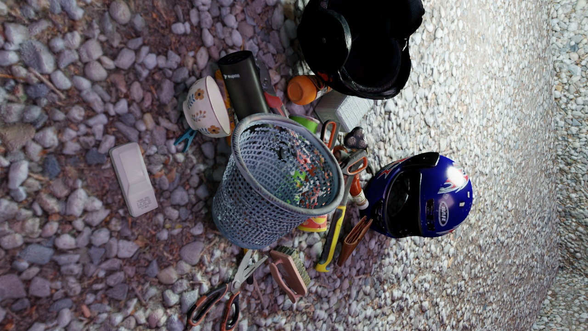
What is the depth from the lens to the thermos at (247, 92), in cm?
83.9
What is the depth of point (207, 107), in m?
0.735
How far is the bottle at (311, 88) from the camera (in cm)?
97.8
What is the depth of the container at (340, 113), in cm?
103.3
